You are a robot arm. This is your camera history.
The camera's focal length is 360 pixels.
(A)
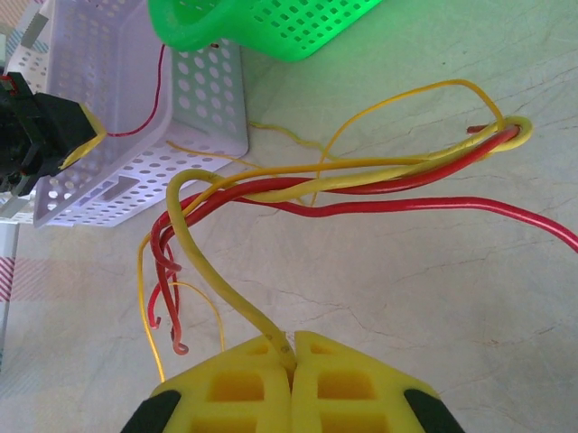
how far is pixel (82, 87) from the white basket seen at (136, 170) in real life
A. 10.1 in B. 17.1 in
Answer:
A
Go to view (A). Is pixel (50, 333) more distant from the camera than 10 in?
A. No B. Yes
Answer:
B
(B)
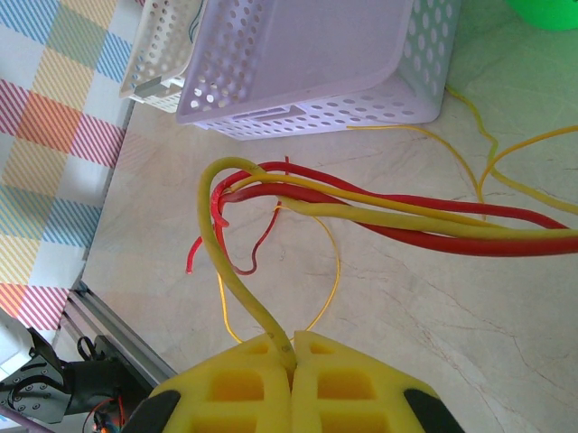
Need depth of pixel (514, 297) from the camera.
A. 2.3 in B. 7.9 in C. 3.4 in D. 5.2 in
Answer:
B
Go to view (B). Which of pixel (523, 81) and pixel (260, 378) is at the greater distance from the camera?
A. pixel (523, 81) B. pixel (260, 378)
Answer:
A
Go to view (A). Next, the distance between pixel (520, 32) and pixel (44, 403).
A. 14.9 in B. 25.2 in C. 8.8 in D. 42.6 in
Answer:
B
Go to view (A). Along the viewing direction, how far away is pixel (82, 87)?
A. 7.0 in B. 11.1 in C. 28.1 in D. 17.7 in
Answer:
D
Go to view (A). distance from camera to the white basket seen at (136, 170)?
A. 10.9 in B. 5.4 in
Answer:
A
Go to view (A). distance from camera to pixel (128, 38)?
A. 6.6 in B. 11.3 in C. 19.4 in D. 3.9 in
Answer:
C
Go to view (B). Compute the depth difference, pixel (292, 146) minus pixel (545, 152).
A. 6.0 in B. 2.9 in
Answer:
A
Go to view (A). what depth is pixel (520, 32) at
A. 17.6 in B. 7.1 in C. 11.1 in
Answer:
B
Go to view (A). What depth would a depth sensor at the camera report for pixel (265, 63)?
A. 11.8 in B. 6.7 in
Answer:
A
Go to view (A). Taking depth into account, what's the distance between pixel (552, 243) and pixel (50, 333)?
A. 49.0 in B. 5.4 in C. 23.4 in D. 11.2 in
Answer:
C
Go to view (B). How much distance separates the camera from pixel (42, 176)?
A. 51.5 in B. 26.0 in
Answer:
B
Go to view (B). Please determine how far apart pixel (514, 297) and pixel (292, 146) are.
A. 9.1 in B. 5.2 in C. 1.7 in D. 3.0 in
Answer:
A
